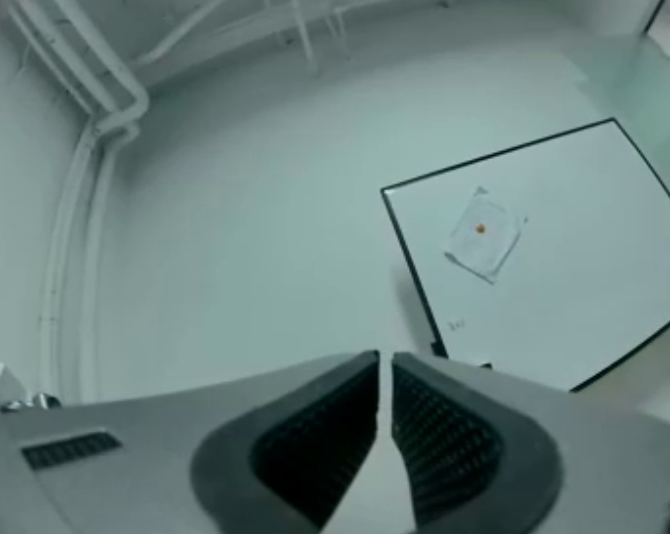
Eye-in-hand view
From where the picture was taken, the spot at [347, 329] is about 125.6 centimetres away.
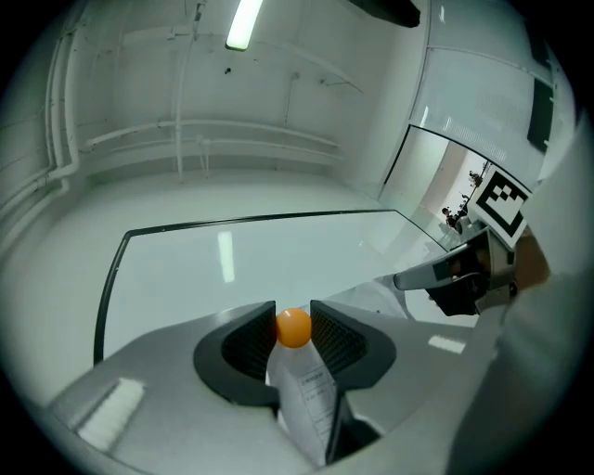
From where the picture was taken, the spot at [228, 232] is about 27.9 centimetres away.
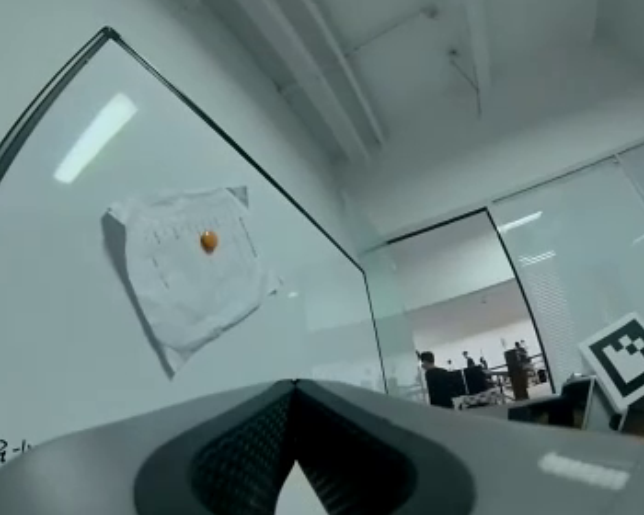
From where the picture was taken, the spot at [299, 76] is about 187.1 centimetres away.
